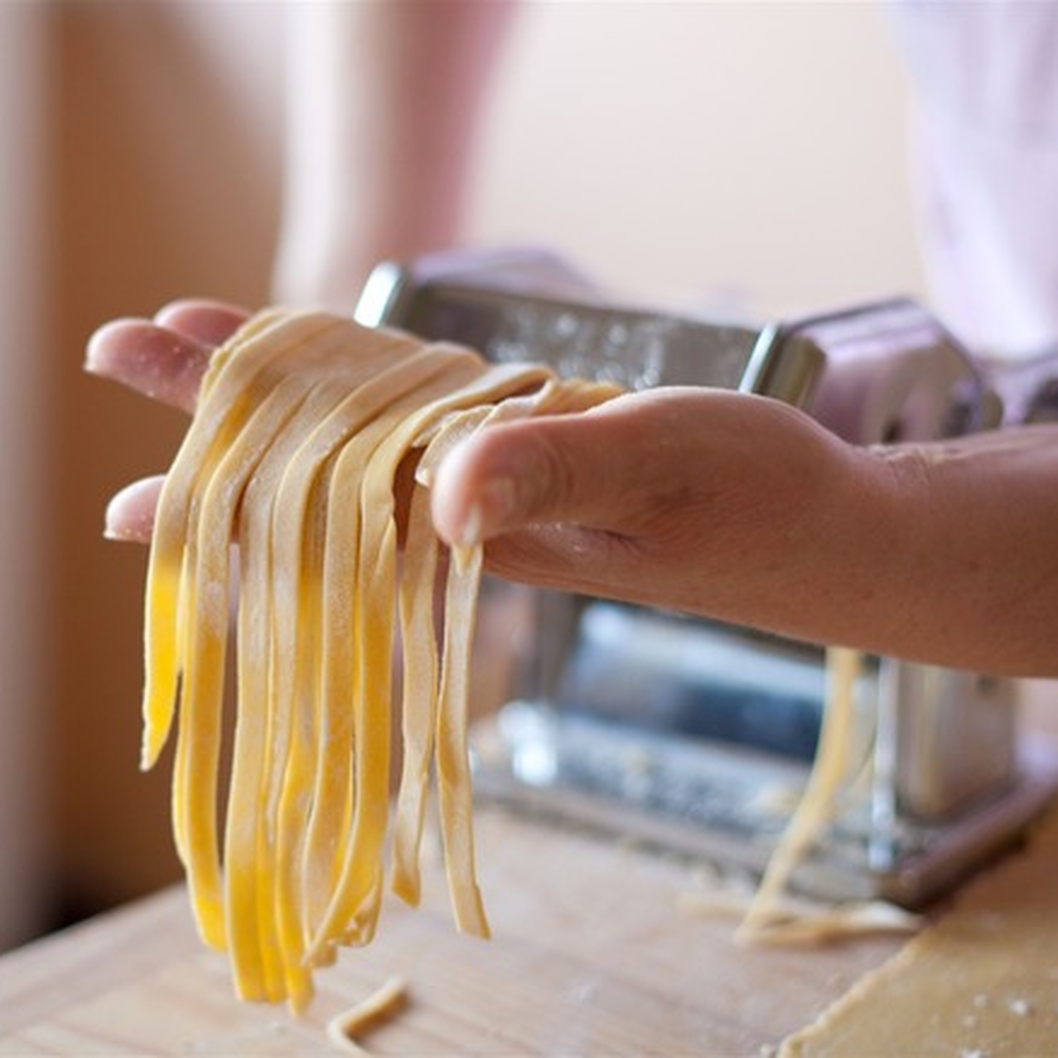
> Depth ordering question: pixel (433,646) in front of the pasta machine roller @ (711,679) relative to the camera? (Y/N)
Y
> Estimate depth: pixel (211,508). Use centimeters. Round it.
56 cm
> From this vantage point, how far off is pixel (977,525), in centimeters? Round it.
58 cm
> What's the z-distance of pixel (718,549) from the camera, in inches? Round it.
21 in
